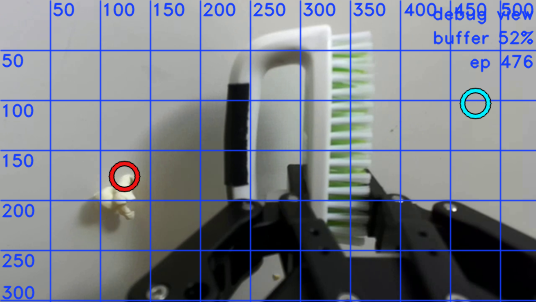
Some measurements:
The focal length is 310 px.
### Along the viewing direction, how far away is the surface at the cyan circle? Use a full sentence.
The distance from the camera to the surface at the cyan circle is 0.197 m.

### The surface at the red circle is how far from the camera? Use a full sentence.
The depth of the surface at the red circle is 0.179 m.

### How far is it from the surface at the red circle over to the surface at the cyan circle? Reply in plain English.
Straight-line distance, the surface at the red circle to the surface at the cyan circle: 0.222 m.

